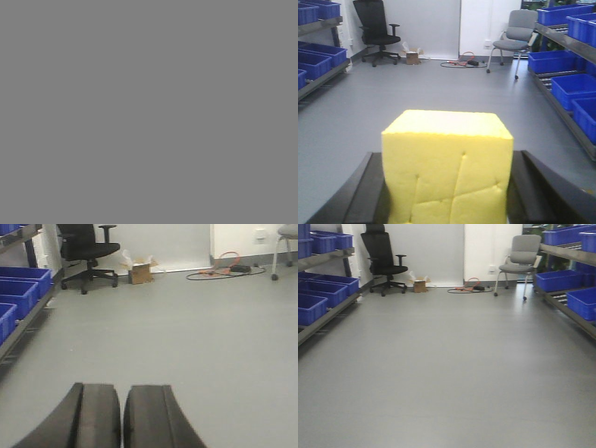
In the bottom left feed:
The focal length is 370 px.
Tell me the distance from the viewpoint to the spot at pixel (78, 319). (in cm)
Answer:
290.5 centimetres
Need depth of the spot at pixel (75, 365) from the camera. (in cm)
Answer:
219.6 centimetres
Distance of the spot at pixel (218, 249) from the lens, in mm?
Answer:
3935 millimetres
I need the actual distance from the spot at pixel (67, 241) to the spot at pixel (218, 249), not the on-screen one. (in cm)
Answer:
153.5 centimetres
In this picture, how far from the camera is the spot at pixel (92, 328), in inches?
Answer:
107.6 inches
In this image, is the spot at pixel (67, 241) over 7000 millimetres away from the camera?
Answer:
No
